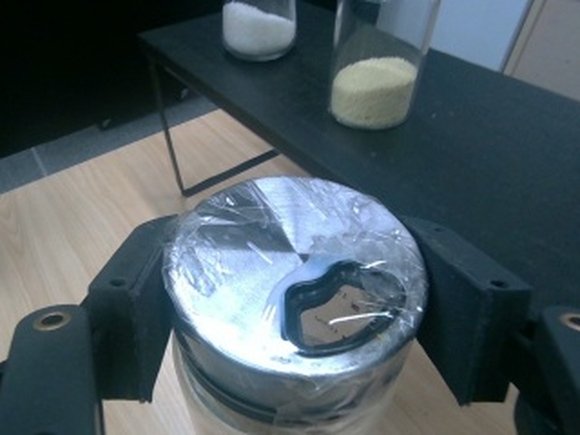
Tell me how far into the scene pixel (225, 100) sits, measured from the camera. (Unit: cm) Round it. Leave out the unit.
34
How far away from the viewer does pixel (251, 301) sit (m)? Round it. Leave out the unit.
0.08
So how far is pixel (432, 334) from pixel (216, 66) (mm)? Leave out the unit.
351
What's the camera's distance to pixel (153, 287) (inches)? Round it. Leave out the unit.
3
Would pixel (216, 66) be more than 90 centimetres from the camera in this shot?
no
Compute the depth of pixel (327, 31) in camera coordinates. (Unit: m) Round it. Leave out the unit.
0.44
